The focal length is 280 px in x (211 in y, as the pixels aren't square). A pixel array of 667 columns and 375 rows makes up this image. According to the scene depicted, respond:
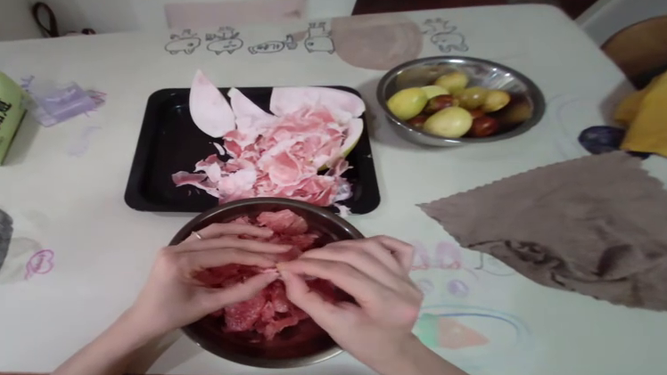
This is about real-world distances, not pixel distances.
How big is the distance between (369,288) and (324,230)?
0.150m

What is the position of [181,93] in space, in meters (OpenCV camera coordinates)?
(-0.232, -0.201, 0.427)

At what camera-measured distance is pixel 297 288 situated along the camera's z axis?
19.7 cm

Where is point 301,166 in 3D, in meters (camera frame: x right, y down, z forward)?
(-0.041, -0.035, 0.372)

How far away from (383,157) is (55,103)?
1.776 feet

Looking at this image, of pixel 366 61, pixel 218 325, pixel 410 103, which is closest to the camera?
pixel 218 325

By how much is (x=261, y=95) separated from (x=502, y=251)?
0.458m

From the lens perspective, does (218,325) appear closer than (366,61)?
Yes

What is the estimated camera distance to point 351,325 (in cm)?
19.5

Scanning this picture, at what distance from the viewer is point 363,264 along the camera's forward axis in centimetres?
19.5

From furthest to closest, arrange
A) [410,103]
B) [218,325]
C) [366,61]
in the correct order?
[366,61]
[410,103]
[218,325]

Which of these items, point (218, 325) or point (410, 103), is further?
point (410, 103)

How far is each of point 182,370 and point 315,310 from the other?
21.0 cm

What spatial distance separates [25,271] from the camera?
0.237 meters

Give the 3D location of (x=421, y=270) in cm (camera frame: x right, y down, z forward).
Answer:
(10.1, 13.5, 38.3)

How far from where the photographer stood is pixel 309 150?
382 millimetres

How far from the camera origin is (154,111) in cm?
40.2

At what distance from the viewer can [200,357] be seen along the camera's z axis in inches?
9.72

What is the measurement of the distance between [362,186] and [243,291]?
253mm

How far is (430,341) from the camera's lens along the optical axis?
331 millimetres

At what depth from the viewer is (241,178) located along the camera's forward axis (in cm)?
36.8

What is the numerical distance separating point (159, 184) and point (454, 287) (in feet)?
1.359
